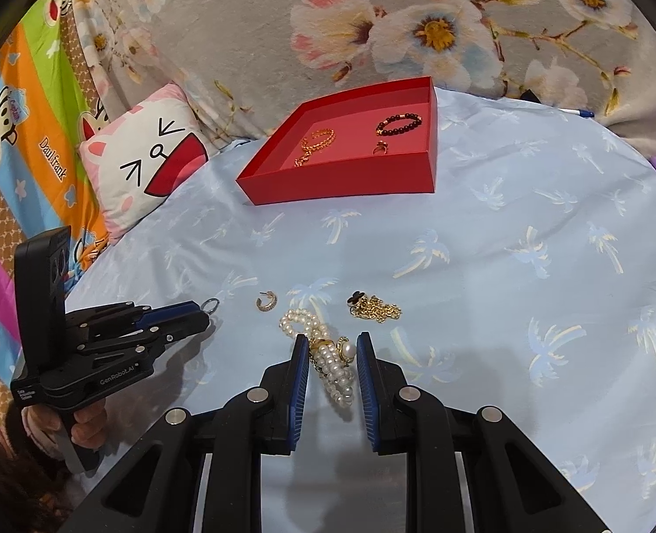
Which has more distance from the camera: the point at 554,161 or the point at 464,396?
The point at 554,161.

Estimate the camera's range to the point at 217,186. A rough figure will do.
18 inches.

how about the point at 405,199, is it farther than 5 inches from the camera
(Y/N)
Y.

